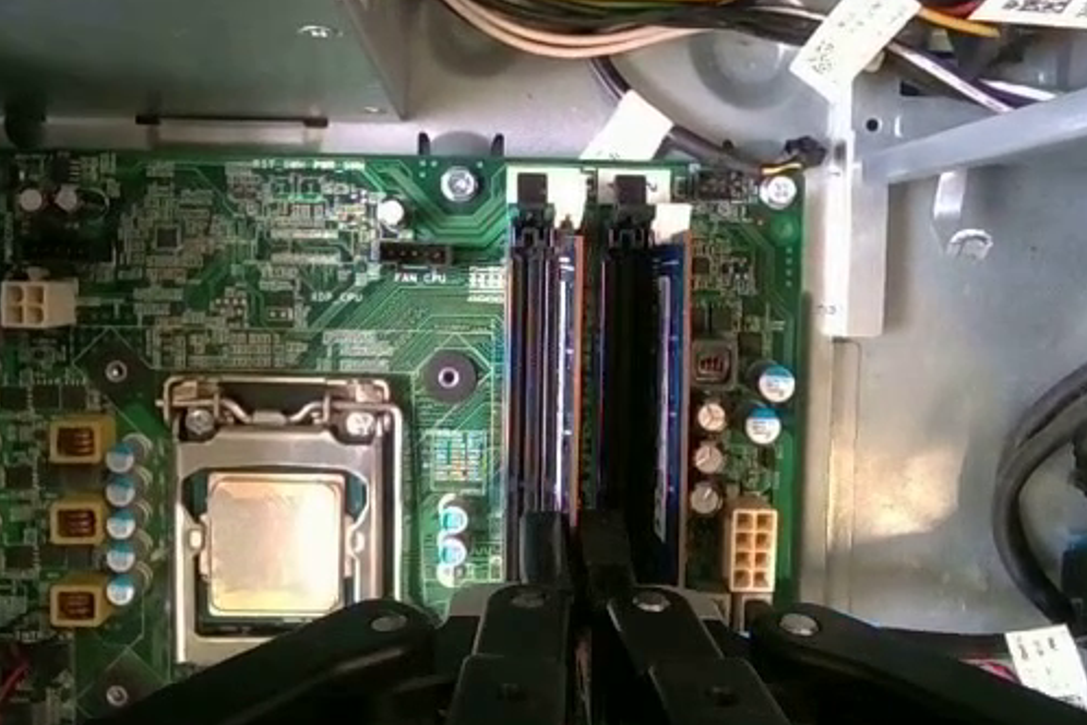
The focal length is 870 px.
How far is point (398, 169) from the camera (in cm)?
19.5
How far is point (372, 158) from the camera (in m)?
0.195
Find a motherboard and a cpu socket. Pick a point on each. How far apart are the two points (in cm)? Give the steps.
Motherboard: pixel (147, 409), depth ≈ 19.4 cm
Cpu socket: pixel (289, 485), depth ≈ 19.2 cm
Difference across the image ≈ 3.7 cm
Depth difference = 19.4 - 19.2 = 0.2 cm
Straight-line distance = √(difference across the image² + depth difference²) = √(3.7² + 0.2²) = 3.7 cm
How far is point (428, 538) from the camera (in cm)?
19.9
